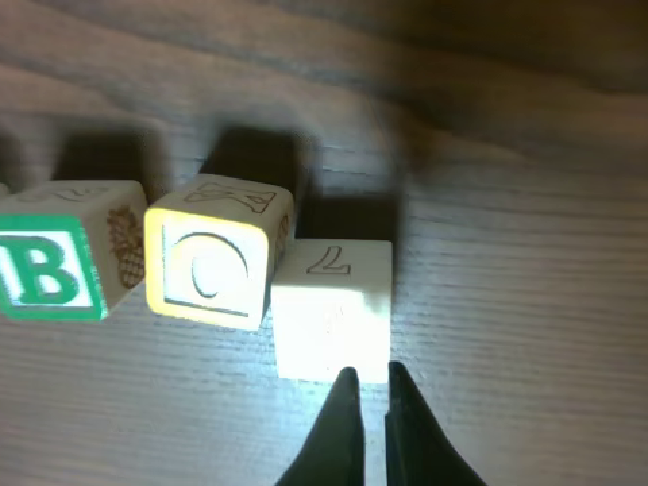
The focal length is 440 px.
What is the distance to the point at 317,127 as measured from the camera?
0.402 ft

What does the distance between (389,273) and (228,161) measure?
0.058 m

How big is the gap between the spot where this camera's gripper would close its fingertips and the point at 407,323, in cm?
5.4

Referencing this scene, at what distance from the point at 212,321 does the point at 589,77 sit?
4.56 inches

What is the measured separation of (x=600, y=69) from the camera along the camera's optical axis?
10.6 centimetres

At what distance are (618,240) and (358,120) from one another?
85 mm

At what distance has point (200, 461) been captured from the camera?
0.601ft

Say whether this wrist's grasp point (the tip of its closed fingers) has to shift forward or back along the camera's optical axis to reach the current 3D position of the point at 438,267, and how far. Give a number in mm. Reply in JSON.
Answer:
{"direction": "forward", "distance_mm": 40}

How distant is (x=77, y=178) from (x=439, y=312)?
12.0cm

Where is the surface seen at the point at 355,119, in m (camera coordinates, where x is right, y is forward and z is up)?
(0.009, 0.120, 0.034)

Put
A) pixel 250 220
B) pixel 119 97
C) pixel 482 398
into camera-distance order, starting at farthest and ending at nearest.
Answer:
pixel 482 398
pixel 119 97
pixel 250 220

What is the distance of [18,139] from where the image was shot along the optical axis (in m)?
0.137

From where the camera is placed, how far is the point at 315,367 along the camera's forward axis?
0.114 metres

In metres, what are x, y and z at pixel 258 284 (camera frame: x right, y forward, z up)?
(-0.016, 0.108, -0.010)

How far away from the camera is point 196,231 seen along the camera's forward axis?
0.346 feet

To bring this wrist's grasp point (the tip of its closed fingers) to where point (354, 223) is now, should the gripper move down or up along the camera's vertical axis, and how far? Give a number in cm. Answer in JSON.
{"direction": "up", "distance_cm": 4.0}

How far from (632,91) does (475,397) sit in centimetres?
10.9

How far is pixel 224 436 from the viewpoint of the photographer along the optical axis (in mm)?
176

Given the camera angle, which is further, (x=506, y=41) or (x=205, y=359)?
(x=205, y=359)

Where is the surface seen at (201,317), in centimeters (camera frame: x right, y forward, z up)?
(-3.1, 11.5, -1.9)

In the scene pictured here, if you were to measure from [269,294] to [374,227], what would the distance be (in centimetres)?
3.9

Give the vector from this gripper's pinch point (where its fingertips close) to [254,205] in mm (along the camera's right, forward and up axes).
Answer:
(-26, 19, 44)

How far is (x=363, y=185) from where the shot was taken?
0.127 metres

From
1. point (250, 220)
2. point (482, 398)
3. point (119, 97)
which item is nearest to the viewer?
point (250, 220)

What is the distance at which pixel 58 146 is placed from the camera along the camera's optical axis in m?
0.136

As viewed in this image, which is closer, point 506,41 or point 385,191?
point 506,41
